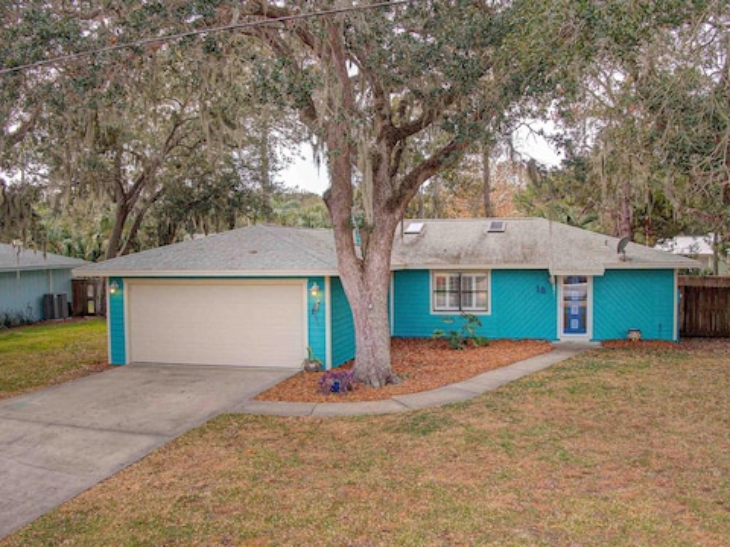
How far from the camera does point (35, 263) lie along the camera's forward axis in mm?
20161

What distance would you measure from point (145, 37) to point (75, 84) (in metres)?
1.09

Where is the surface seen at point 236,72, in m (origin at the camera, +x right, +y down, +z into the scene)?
(-2.00, -3.16, 9.24)

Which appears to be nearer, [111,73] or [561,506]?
[561,506]

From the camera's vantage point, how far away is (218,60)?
847 cm

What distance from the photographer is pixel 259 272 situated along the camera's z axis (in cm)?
1118

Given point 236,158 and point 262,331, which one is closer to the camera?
point 262,331

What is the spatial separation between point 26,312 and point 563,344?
1735cm

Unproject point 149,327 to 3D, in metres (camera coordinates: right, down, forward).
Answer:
(-4.50, 1.13, 12.50)

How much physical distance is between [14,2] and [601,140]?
866 cm

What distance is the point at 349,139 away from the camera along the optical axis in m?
8.19

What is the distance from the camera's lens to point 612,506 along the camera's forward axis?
495cm

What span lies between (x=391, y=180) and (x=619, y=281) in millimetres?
7112

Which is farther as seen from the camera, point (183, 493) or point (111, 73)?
point (111, 73)

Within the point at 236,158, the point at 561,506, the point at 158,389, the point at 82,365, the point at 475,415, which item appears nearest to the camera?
the point at 561,506

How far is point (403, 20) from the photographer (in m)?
8.60

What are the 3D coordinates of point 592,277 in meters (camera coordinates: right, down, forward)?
(5.52, 0.09, 13.83)

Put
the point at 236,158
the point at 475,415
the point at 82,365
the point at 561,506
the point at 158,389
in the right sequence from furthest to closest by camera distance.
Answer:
the point at 236,158
the point at 82,365
the point at 158,389
the point at 475,415
the point at 561,506

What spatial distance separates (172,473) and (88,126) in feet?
19.1

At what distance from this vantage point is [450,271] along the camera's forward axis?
14690 mm

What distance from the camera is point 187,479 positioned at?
6.01 metres

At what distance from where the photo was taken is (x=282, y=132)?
16.5m

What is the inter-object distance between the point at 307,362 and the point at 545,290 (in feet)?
21.0
